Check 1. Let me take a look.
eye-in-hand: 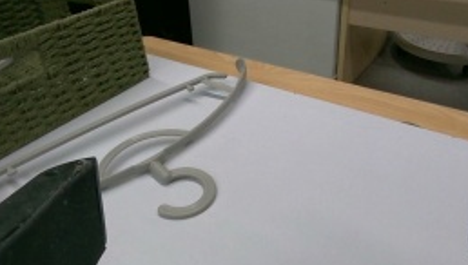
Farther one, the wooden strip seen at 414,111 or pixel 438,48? Pixel 438,48
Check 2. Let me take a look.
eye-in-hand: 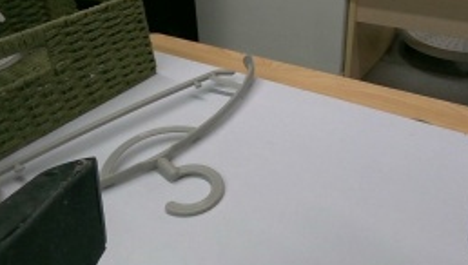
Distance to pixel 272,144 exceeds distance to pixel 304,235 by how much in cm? 10.4 centimeters
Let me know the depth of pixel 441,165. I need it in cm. 37.0 centimeters
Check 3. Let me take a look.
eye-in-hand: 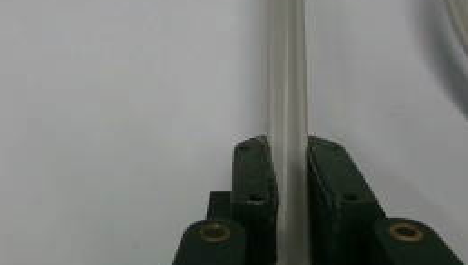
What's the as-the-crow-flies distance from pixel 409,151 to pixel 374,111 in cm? 1.4 centimeters
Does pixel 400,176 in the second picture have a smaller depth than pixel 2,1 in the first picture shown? Yes
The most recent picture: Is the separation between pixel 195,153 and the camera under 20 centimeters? Yes
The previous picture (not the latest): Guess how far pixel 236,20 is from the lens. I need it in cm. 173.9 centimeters
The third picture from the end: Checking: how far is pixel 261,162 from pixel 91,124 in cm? 21.4 centimeters
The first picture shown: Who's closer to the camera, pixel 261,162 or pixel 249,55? Pixel 261,162
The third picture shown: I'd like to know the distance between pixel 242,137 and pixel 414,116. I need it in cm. 4.5 centimeters
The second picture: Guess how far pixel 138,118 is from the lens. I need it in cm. 49.5 centimeters
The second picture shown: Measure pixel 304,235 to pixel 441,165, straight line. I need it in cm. 16.0 centimeters
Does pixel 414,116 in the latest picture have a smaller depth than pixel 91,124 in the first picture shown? Yes
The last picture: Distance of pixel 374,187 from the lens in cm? 9.3 centimeters
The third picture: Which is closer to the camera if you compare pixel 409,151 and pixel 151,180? Pixel 409,151
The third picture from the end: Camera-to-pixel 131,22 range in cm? 54.4 centimeters
